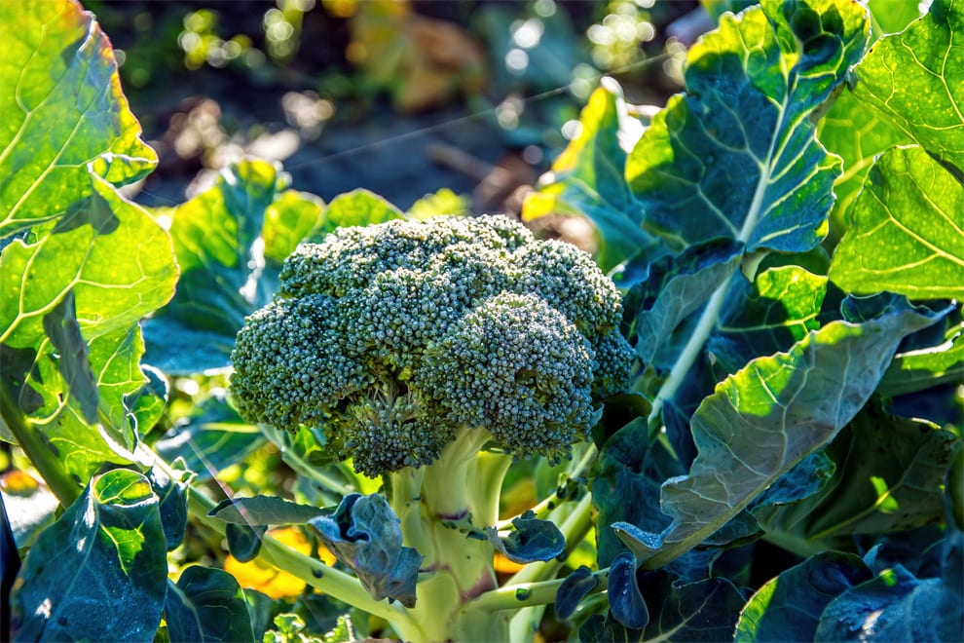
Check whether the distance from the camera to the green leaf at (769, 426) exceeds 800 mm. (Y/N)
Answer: N
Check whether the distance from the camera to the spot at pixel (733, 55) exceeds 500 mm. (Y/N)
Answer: Y
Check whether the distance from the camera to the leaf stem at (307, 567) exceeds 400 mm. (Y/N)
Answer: Y
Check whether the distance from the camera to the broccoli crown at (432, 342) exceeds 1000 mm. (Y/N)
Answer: N
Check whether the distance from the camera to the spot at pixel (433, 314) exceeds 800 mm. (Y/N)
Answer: N
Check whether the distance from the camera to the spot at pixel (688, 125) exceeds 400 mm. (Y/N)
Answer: Y
